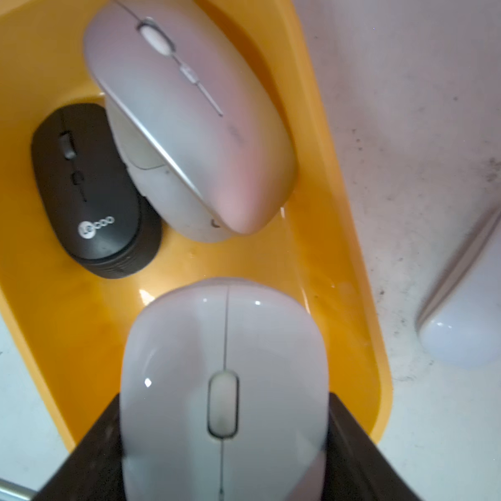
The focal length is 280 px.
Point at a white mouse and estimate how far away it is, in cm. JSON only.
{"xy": [223, 401], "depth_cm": 6.7}
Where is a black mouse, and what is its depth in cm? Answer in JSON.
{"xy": [106, 221], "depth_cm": 16.1}
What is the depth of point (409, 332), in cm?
20.8
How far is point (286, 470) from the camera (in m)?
0.065
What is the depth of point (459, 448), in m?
0.224
